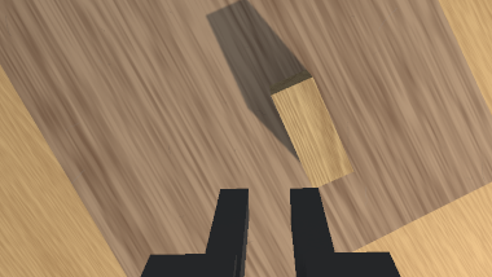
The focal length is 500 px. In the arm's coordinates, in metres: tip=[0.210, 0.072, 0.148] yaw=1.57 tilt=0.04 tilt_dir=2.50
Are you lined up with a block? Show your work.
Block: at (311, 128)
Going straight down, the gripper lands at: (261, 85)
Gap right in the image ≈ 0.034 m
Gap up in the image ≈ -0.024 m
Image right, in the arm's axes = (cos(yaw), sin(yaw)) = (cos(1.57), sin(1.57)) = (0.001, 1.000)
Image up, in the arm's axes = (-sin(yaw), cos(yaw)) = (-1.000, 0.001)
Move = gap right * image right + gap up * image up = 0.034 * (0.001, 1.000) + (-0.024) * (-1.000, 0.001) = (0.024, 0.034) m
Target = tip + move = (0.210, 0.072) + (0.024, 0.034) = (0.234, 0.106) m
Length of the move = sqrt(0.024^2 + 0.034^2) = 0.042 m
Lined up (within 0.02 m)? 0.042 >= 0.02, so no
